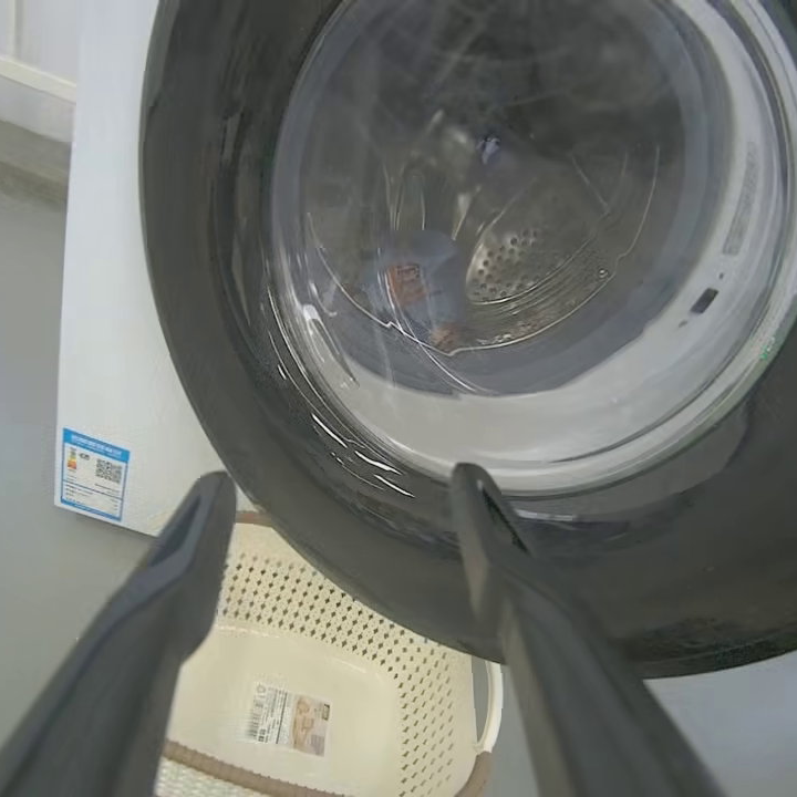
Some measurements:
### Identify the blue label sticker and give its position relative to the camera as x, y, z in inches, using the axes x right, y down, z forward.
(-9.9, 2.8, 20.6)

